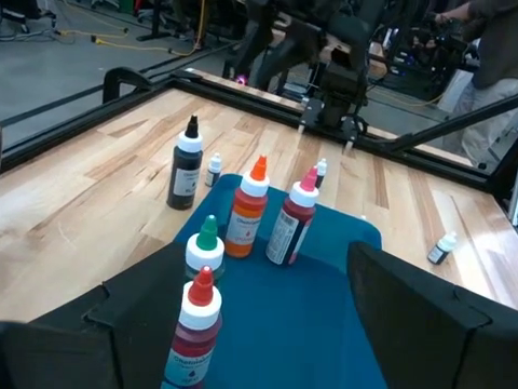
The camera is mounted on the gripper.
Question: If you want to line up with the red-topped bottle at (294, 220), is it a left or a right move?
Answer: right

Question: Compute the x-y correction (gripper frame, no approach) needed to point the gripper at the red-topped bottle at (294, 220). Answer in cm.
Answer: right by 4.7, down by 9.0

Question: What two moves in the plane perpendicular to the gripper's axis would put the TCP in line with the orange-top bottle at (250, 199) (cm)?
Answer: right by 0.2, down by 6.5

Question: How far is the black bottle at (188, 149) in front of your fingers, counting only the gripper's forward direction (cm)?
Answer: 29.5

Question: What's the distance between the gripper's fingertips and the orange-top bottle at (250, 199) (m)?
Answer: 0.239

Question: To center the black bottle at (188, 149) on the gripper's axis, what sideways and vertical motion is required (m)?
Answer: left by 0.067, down by 0.029

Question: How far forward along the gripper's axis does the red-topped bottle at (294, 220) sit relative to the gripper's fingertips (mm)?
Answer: 235

